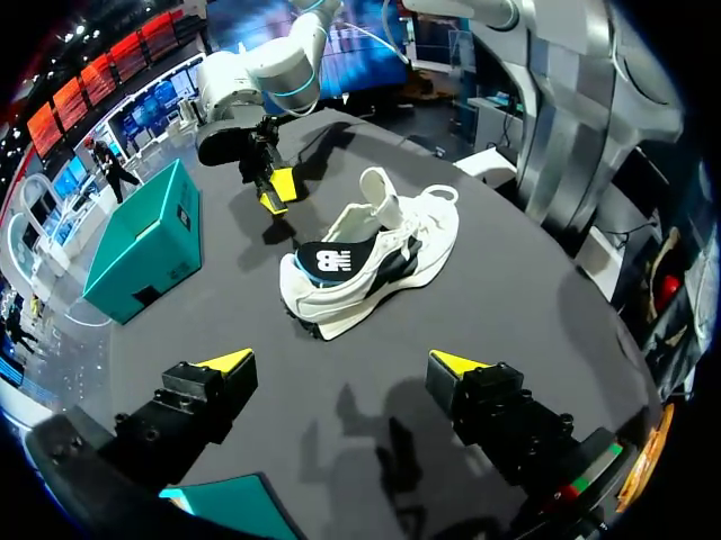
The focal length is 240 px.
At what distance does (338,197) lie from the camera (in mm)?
476

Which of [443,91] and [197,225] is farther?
[443,91]

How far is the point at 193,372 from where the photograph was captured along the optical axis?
0.064 m

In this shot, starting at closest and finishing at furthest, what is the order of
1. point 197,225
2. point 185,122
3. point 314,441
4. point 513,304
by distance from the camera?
1. point 314,441
2. point 513,304
3. point 197,225
4. point 185,122

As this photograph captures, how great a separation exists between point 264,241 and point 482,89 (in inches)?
88.10

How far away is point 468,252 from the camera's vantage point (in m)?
0.351

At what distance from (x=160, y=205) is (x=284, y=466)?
0.775 m

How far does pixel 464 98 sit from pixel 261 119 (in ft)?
7.757

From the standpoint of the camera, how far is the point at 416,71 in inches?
123.21

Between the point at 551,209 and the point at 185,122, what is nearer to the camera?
the point at 551,209

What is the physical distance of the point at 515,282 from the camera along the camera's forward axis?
11.98 inches

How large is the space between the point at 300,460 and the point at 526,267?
434mm

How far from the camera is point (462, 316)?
29.4 centimetres

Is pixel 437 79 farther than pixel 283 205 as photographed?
Yes

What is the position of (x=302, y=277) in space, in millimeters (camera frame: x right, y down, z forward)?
(-49, 10, 237)

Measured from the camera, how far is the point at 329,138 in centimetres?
66.2

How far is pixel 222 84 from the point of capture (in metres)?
0.248

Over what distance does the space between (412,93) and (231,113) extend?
3.856m

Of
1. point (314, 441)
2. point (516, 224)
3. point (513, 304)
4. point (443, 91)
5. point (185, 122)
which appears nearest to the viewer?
point (314, 441)

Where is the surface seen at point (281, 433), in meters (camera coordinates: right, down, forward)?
(-0.089, 0.210, 0.238)

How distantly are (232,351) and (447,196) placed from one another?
1.555 ft

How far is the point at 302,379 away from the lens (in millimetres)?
279

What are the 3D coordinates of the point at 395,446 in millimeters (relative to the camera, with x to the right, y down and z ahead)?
(51, 206, 215)
